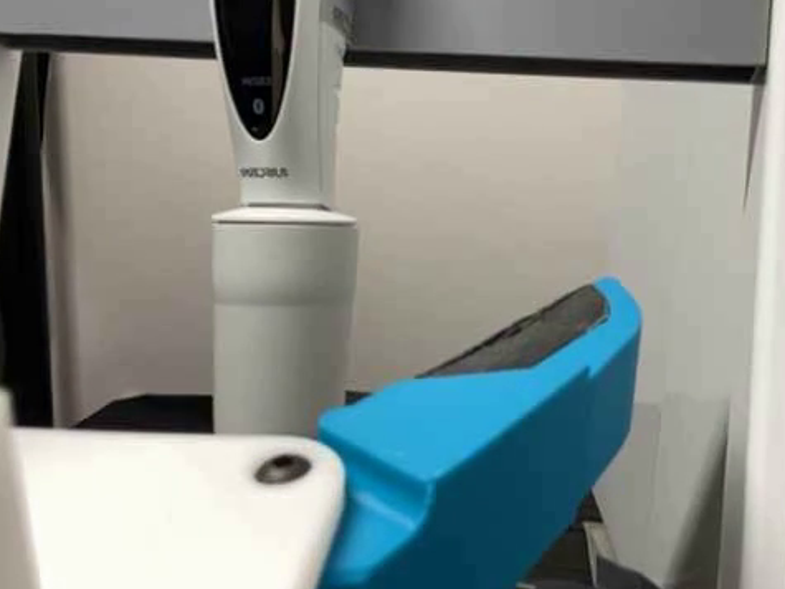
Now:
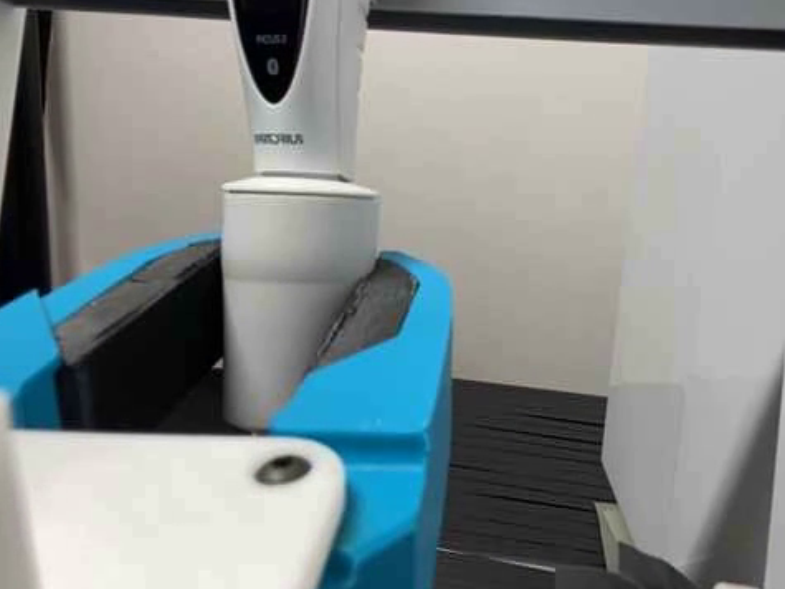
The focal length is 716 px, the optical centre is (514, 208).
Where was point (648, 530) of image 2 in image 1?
[629, 546]
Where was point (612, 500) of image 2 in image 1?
[598, 519]
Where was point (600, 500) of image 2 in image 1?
[588, 519]
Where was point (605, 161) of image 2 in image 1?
[592, 184]
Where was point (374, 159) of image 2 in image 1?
[366, 185]
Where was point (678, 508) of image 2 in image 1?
[657, 523]
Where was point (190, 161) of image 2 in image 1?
[186, 189]
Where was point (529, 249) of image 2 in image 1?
[519, 271]
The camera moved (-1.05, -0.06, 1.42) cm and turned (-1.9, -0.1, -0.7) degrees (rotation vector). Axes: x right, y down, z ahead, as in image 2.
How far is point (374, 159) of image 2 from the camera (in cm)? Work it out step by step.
Match in image 1: (366, 185)
Lens distortion: small
Without the rotation = (366, 185) rotated by (1.9, 0.1, 0.7) degrees = (367, 159)
Disparity in x = 367 - 374 = -7 px, too small to triangulate
Depth ≈ 81.0 cm
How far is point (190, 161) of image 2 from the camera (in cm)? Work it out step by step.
Match in image 1: (186, 189)
Lens distortion: small
Without the rotation = (186, 189) rotated by (1.9, 0.1, 0.7) degrees = (187, 161)
Disparity in x = 187 - 190 = -3 px, too small to triangulate
Depth ≈ 86.9 cm
